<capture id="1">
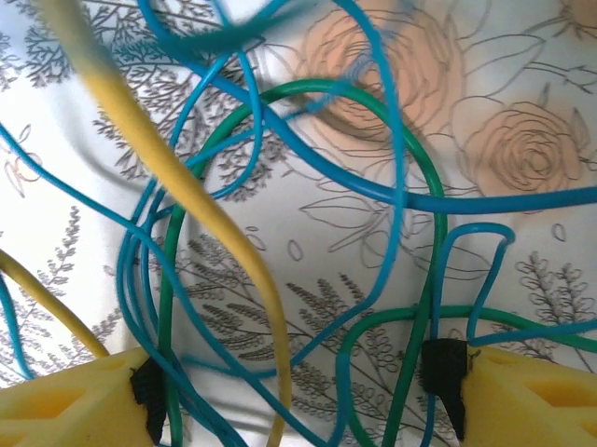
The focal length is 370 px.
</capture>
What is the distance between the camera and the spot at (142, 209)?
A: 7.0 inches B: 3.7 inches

B

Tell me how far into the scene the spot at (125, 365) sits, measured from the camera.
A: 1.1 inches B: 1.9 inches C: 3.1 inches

C

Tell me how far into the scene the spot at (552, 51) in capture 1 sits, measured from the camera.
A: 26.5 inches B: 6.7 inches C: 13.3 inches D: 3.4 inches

D

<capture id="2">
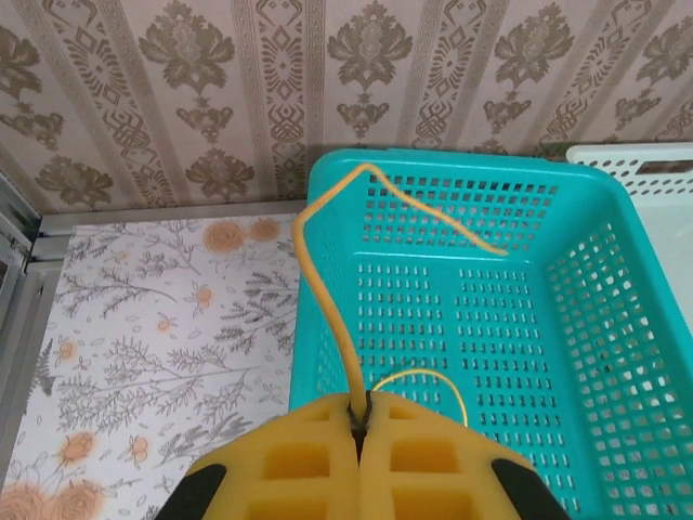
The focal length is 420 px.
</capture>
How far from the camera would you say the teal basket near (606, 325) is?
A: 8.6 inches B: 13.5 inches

B

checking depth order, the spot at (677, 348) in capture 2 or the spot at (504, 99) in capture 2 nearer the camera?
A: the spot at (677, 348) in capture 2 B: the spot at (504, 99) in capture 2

A

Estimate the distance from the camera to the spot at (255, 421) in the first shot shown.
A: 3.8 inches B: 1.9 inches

A

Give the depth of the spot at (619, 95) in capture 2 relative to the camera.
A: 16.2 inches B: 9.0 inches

A

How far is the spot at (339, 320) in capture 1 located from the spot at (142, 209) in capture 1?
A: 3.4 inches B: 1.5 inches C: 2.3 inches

C

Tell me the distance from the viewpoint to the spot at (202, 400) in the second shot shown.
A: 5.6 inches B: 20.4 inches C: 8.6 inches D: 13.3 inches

D

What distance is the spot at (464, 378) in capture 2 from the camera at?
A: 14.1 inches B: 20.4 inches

A

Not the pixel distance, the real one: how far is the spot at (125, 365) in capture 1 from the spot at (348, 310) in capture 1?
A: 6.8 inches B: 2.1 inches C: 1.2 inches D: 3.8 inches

B

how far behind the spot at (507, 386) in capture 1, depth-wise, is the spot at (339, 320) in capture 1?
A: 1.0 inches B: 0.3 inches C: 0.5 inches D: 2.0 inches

A

